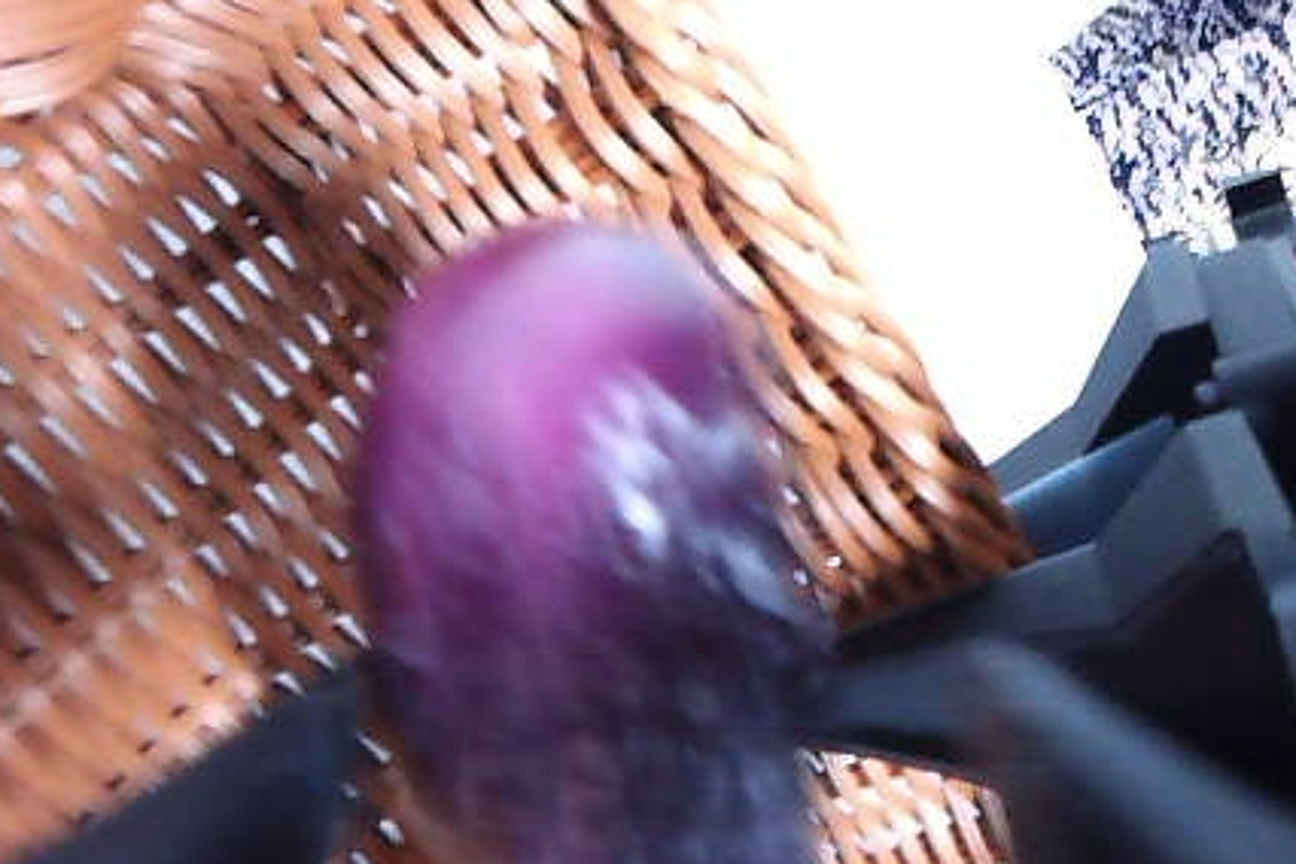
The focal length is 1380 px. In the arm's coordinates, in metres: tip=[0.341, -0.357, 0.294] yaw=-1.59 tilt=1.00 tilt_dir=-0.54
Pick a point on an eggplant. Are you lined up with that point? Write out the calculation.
Eggplant: at (591, 810)
Going straight down, the gripper lands at: (669, 691)
Gap right in the picture ≈ -0.008 m
Gap up in the picture ≈ -0.012 m
Picture right, in the arm's axes = (cos(yaw), sin(yaw)) = (cos(-1.59), sin(-1.59)) = (-0.019, -1.000)
Picture up, in the arm's axes = (-sin(yaw), cos(yaw)) = (1.000, -0.019)
Move = gap right × picture right + gap up × picture up = -0.008 × (-0.019, -1.000) + (-0.012) × (1.000, -0.019) = (-0.012, 0.008) m
New position = tip + move = (0.341, -0.357) + (-0.012, 0.008) = (0.329, -0.349) m
Distance to move = √((-0.012)² + 0.008²) = 0.014 m
Lined up (within 0.02 m)? 0.014 < 0.02, so yes
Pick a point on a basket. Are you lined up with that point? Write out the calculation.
Basket: at (74, 415)
Going straight down, the gripper lands at: (669, 691)
Gap right in the picture ≈ -0.035 m
Gap up in the picture ≈ 0.062 m
Picture right, in the arm's axes = (cos(yaw), sin(yaw)) = (cos(-1.59), sin(-1.59)) = (-0.019, -1.000)
Picture up, in the arm's axes = (-sin(yaw), cos(yaw)) = (1.000, -0.019)
Move = gap right × picture right + gap up × picture up = -0.035 × (-0.019, -1.000) + 0.062 × (1.000, -0.019) = (0.063, 0.034) m
New position = tip + move = (0.341, -0.357) + (0.063, 0.034) = (0.404, -0.323) m
Distance to move = √(0.063² + 0.034²) = 0.072 m
Lined up (within 0.02 m)? 0.072 ≥ 0.02, so no
